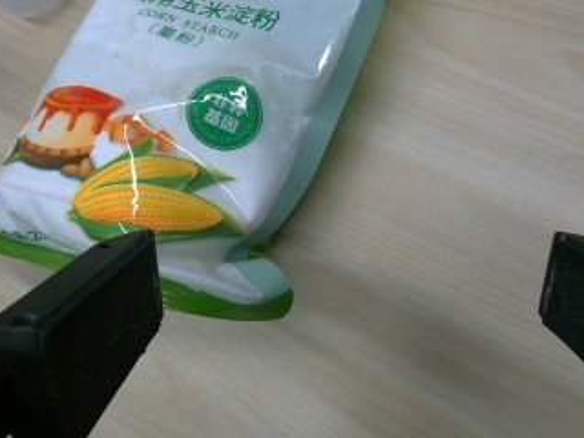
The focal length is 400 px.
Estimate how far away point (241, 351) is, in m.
0.156
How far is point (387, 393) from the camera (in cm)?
14.0
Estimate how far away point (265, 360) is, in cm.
15.3
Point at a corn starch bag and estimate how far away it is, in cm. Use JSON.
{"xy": [172, 141], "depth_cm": 13.0}
